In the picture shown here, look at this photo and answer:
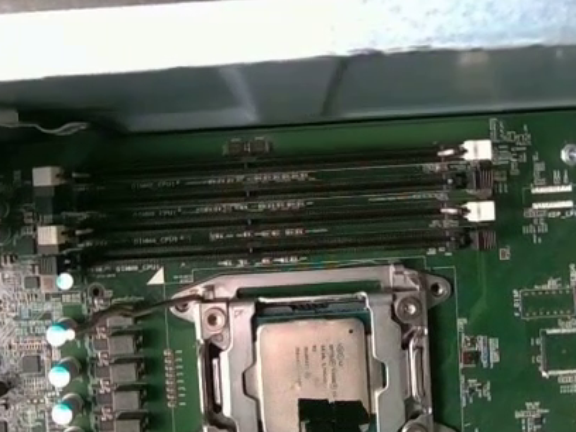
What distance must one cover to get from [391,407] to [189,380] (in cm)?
7.4

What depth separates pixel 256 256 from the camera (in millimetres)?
206

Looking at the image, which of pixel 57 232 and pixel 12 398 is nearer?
pixel 57 232

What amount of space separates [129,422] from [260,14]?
0.184m

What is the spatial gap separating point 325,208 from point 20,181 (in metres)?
0.114

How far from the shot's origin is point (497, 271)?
0.205m

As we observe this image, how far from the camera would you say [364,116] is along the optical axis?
0.644 feet

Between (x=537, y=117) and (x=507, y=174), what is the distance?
0.024 m

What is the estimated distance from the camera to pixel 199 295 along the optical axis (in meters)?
0.206

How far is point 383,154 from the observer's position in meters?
0.200

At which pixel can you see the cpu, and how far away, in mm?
[311,363], 200 mm

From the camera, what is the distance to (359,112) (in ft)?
0.608

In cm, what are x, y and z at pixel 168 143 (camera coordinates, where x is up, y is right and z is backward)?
(2.7, -4.4, -20.5)

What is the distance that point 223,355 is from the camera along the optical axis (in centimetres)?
20.2

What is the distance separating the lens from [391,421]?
0.202m

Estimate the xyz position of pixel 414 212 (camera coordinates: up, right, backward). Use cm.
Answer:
(0.1, 4.6, -20.1)
